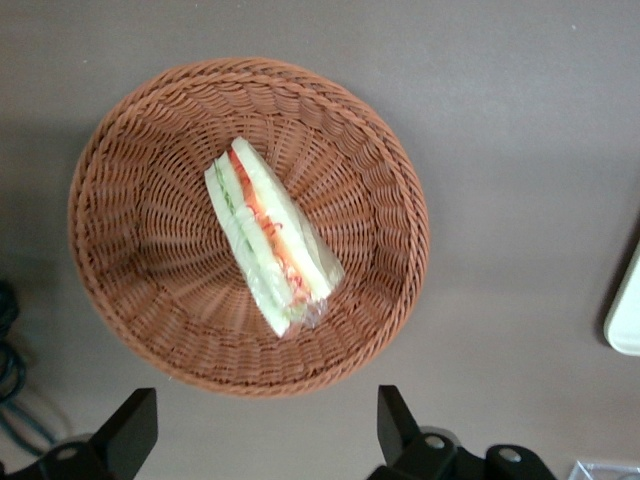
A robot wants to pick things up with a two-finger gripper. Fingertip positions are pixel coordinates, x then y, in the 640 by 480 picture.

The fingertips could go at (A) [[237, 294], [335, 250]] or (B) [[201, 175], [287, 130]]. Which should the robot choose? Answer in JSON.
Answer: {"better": "A", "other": "slips"}

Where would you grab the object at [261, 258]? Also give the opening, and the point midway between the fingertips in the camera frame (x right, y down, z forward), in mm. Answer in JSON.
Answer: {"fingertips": [[232, 300], [330, 226]], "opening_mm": 89, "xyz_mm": [-30, 14, 269]}

